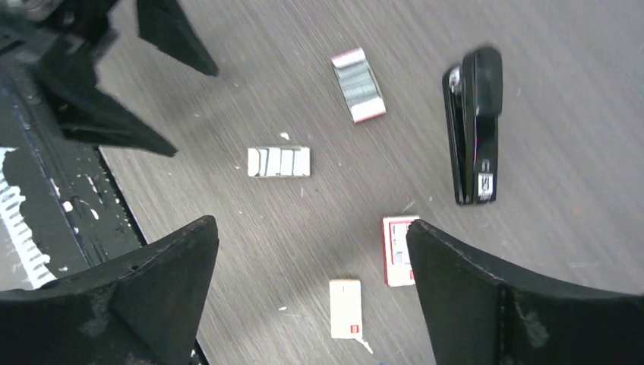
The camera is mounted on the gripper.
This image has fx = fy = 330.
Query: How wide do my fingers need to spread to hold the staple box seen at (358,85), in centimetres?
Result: about 3.9 cm
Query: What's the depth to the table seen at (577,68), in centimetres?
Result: about 35.1 cm
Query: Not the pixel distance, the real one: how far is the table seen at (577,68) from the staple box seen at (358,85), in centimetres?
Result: about 23.7 cm
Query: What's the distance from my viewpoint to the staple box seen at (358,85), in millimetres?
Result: about 355 mm
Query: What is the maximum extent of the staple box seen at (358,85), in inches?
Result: about 3.0 in
